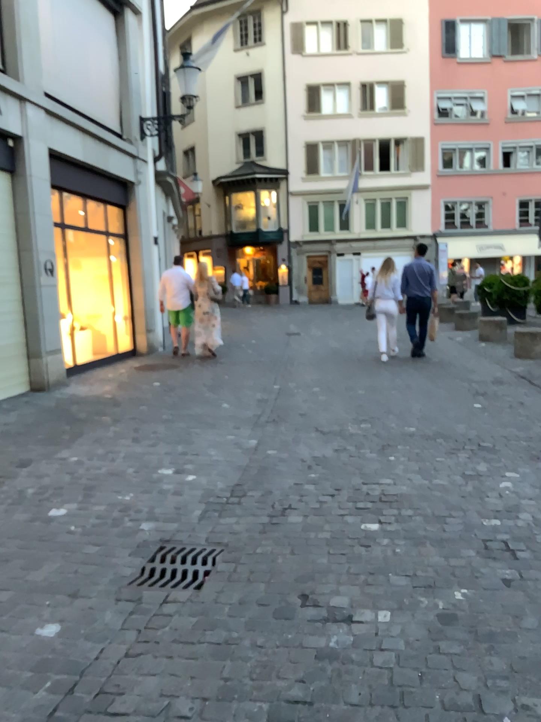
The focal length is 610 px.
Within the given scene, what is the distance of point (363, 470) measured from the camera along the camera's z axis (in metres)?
4.22

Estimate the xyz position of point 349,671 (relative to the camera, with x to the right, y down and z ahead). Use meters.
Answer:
(0.27, 1.09, 2.08)

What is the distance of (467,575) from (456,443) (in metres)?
2.14

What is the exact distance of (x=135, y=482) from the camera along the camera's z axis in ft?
13.7

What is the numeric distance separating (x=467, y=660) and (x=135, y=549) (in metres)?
1.75

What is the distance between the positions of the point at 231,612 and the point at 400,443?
2619 millimetres

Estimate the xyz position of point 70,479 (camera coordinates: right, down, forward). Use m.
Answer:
(-1.38, 0.88, 4.22)

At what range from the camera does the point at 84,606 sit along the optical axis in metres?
2.61

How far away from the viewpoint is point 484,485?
379 centimetres

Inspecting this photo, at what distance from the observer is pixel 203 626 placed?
95.4 inches

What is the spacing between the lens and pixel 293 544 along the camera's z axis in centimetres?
314

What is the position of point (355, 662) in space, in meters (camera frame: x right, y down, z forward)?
(0.30, 1.08, 2.12)

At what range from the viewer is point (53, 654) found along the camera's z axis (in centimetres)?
228

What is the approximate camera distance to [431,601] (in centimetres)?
250

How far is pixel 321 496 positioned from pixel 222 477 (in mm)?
820

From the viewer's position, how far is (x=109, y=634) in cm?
240
